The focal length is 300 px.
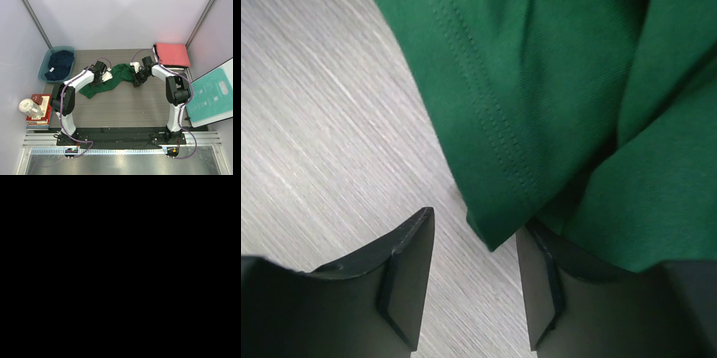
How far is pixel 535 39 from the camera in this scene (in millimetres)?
94

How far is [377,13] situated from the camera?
14.8 centimetres

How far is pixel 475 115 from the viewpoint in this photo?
0.342ft

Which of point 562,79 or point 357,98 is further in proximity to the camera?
point 357,98

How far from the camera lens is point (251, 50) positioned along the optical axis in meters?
0.175

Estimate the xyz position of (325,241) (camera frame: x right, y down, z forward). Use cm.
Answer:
(-10.6, 4.3, 20.7)

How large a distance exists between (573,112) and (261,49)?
7.16 inches

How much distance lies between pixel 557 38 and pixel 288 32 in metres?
0.153

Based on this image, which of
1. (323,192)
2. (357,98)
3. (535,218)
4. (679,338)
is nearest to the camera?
(679,338)

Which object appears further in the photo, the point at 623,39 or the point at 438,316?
the point at 438,316

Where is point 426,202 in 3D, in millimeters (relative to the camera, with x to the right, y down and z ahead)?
(-31, 14, 176)

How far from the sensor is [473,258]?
0.179 m

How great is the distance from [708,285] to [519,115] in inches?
3.03

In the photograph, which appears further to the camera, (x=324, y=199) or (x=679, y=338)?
(x=324, y=199)

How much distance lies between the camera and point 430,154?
0.165m

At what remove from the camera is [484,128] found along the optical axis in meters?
0.105

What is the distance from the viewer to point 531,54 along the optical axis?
9.5 centimetres

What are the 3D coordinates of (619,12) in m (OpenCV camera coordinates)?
(0.041, -0.048, 0.087)

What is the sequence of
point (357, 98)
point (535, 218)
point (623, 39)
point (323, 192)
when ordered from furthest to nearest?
point (323, 192) > point (357, 98) > point (535, 218) > point (623, 39)

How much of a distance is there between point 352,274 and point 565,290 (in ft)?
0.156

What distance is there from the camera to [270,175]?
20.2cm

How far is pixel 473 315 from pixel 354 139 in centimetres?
13.2

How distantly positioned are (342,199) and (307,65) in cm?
8.1
